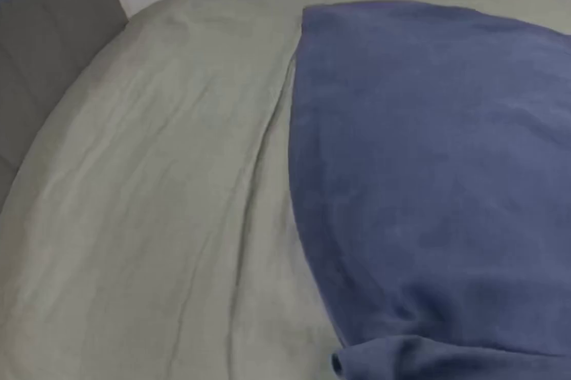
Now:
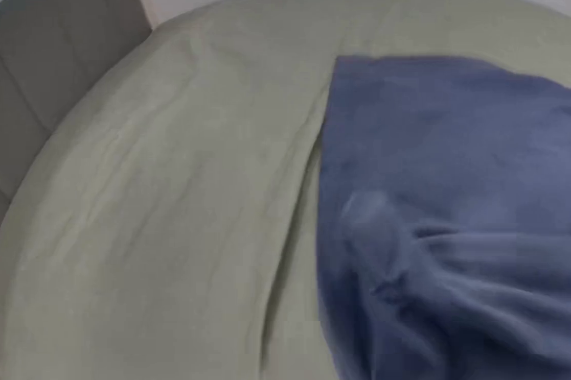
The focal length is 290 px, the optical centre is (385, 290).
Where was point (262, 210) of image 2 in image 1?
[262, 92]
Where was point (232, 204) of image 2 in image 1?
[241, 93]
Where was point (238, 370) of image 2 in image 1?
[248, 167]
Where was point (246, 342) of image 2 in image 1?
[254, 152]
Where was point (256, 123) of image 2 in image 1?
[251, 53]
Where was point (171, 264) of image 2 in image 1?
[197, 130]
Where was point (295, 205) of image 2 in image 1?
[284, 86]
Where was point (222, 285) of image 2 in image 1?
[237, 130]
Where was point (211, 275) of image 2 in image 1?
[229, 127]
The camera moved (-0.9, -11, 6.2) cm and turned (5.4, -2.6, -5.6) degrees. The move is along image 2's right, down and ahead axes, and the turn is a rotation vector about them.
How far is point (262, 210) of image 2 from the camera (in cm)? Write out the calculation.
Same point in image 1: (262, 92)
Lens distortion: too large to triangulate
Estimated depth: about 15.0 cm
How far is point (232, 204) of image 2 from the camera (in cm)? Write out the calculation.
Same point in image 1: (241, 93)
Lens distortion: too large to triangulate
Estimated depth: about 15.1 cm
